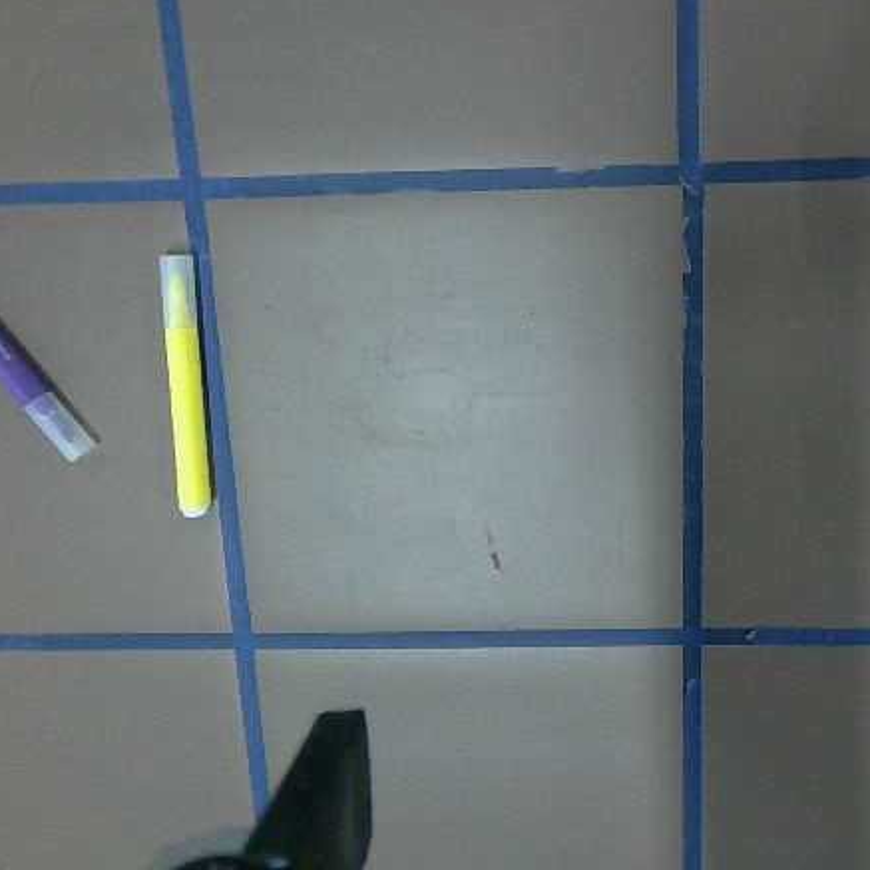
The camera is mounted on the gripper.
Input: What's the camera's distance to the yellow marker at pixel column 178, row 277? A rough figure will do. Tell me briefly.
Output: Somewhere near 45 centimetres.
